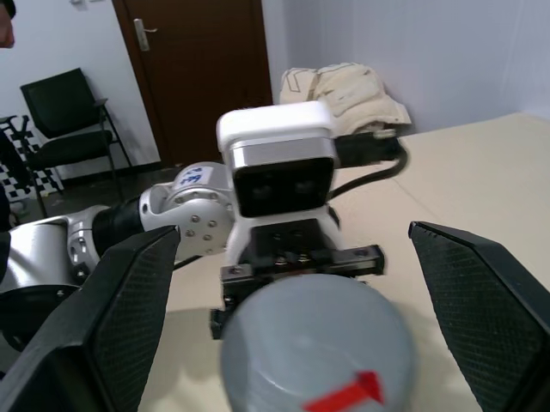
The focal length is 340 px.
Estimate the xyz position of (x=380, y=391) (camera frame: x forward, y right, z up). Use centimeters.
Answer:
(8.0, 2.6, -4.4)

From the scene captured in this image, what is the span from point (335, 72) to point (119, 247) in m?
1.202

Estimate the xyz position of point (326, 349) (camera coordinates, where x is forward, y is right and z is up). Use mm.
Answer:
(84, 14, -36)

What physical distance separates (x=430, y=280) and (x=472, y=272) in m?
0.019

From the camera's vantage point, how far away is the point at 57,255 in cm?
24.2

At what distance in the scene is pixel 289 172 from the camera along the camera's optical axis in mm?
134

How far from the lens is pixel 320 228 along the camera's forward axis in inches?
6.34

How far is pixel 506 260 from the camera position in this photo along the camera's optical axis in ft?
0.231

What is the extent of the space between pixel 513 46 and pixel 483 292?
2.834ft

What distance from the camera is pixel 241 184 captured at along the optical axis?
0.453 ft

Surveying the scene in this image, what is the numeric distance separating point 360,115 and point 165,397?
3.084 ft

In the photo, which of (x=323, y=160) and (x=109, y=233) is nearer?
(x=323, y=160)

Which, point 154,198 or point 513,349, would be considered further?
point 154,198

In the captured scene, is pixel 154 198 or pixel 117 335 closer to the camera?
pixel 117 335

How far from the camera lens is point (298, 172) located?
13.5cm

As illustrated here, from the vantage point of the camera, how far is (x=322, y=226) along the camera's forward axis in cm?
16.3

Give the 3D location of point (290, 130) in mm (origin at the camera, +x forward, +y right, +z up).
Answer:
(133, 8, 30)

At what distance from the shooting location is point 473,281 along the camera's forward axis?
73mm

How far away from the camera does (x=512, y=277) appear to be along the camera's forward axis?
6.5 cm

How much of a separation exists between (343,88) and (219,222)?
39.28 inches

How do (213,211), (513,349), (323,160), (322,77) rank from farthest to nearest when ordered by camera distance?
(322,77) → (213,211) → (323,160) → (513,349)

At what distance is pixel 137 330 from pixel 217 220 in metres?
0.161

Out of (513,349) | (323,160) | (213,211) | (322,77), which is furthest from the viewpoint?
(322,77)
